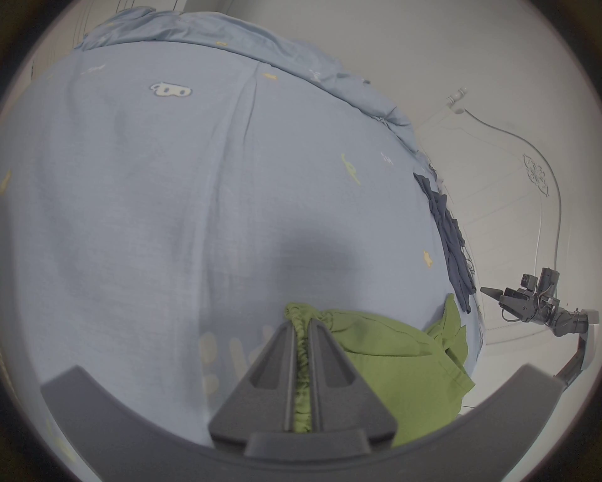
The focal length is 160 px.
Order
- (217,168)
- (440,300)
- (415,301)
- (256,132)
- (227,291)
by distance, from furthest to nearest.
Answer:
(440,300) → (415,301) → (256,132) → (217,168) → (227,291)

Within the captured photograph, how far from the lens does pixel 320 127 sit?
215mm

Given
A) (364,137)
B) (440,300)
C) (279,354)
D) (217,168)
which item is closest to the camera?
(279,354)

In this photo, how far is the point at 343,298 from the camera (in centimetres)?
12.5

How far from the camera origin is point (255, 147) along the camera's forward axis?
133 mm

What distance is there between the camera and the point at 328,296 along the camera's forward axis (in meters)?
0.118

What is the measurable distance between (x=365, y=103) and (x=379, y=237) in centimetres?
50.8

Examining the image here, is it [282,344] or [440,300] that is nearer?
[282,344]

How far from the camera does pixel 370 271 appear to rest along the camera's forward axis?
0.506ft

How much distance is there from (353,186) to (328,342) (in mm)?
180

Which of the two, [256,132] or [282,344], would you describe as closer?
[282,344]

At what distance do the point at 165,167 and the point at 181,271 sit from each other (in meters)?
0.075

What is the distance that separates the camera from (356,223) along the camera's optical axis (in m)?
0.168

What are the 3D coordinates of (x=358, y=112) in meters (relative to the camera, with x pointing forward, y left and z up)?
(0.391, -0.168, 0.381)

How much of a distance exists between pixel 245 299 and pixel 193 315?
3.0cm

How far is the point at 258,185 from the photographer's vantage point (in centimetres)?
12.0

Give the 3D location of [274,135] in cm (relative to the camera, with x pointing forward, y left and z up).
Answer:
(15.3, 2.9, 11.3)

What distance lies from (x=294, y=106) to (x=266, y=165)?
155 mm

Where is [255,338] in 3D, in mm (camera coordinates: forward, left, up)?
(83, 27, -56)

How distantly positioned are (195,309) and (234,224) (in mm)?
56

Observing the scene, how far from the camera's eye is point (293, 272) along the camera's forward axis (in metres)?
0.111

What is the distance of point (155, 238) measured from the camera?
2.83 inches

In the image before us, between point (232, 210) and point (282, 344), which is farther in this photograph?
point (232, 210)
